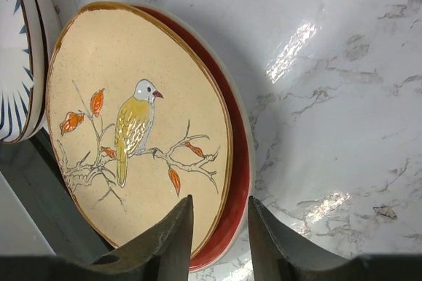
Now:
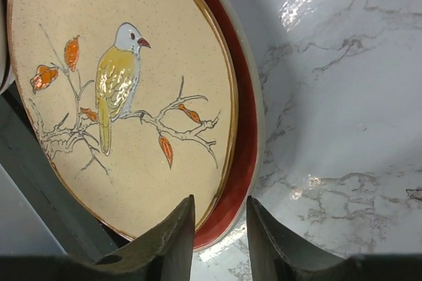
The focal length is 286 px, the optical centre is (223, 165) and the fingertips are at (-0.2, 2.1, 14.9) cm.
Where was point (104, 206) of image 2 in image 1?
[118, 232]
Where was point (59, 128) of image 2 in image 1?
[81, 164]
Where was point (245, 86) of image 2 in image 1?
[238, 127]
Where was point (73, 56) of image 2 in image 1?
[98, 104]
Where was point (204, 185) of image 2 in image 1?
[206, 209]
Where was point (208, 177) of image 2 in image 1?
[209, 201]
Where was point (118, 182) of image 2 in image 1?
[131, 210]
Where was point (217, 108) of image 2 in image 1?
[217, 145]
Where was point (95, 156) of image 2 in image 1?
[111, 188]
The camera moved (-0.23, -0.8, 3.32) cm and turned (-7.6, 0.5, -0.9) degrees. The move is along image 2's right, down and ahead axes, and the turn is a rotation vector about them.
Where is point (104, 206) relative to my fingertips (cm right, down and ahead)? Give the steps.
Match in image 1: (118, 232)
Lens distortion: small, but there's too little parallax to triangulate reliably
Depth by eye ≈ 23.4 cm
Right of the camera = (x − centre x) × depth / focal length = (104 − 223) × 23.4 / 286 = -9.7 cm
Down from the camera = (y − centre y) × depth / focal length = (206 − 165) × 23.4 / 286 = 3.4 cm
From the fingertips = (right, down, depth) − fingertips = (-9.7, 3.4, 23.4) − (-0.2, 2.1, 14.9) = (-9.5, 1.3, 8.5) cm
Would the fingertips close on that exact spot? no
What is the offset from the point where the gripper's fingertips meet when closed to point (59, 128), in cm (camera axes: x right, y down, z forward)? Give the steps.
Match in image 1: (81, 164)
Lens distortion: small
Corrected for the turn = (81, 164) rotated by (7.6, -0.5, 0.9) degrees = (77, 123)
Disparity in x = 77 − 59 = 18 px
Pixels from centre = 77 − 223 = -146 px
Depth = (focal length × move right − pixels from centre × move ahead) / disparity = (286 × (-0.23) − (-146) × 3.32) / 18 = (-65.78 − (-484.72)) / 18 = 418.94 / 18 = 23.3 cm
Right of the camera = (x − centre x) × depth / focal length = (59 − 223) × 23.3 / 286 = -13.4 cm
Down from the camera = (y − centre y) × depth / focal length = (128 − 165) × 23.3 / 286 = -3.0 cm
From the fingertips = (right, down, depth) − fingertips = (-13.4, -3.0, 23.3) − (-0.2, 2.1, 14.9) = (-13.2, -5.1, 8.4) cm
Would the fingertips close on that exact spot? no
